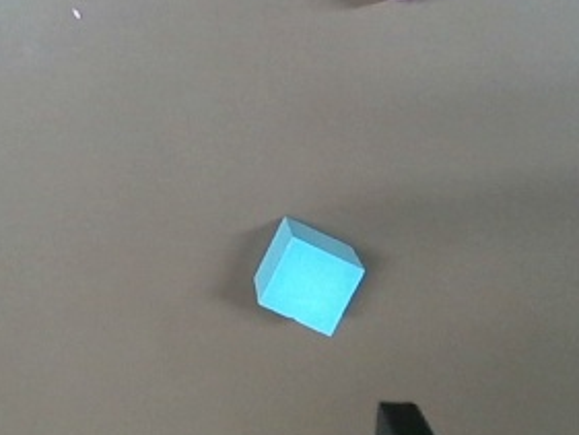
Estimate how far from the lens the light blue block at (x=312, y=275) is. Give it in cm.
around 61.2 cm
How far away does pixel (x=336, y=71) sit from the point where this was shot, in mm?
around 632 mm
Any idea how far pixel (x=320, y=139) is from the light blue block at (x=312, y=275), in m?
around 0.111 m
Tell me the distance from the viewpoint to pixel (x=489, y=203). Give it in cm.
around 67.4 cm
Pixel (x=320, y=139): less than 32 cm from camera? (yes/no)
no
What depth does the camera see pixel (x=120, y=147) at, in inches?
around 24.7 in
